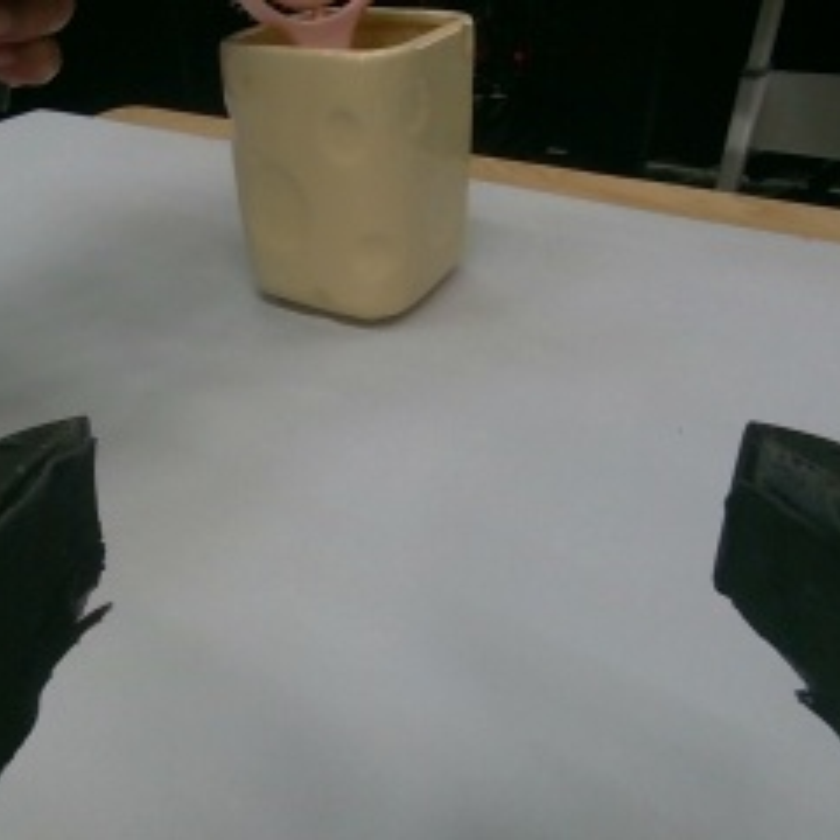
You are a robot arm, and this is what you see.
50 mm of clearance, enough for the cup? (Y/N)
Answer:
N.
